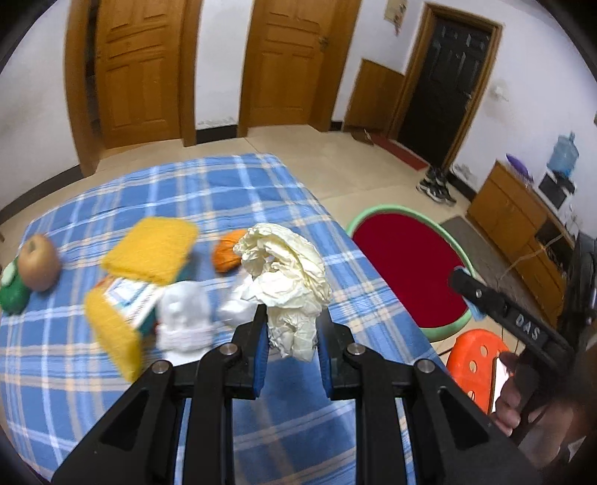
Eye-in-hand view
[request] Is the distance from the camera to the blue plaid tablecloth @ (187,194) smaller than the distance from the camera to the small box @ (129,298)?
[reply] no
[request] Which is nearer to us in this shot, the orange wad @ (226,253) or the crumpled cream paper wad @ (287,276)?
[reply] the crumpled cream paper wad
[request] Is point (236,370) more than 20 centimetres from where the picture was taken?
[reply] no
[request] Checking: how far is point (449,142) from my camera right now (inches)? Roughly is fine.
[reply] 75 inches
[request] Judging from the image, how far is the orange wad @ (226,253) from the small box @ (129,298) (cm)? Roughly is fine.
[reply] 11 centimetres
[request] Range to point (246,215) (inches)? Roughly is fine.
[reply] 12 inches
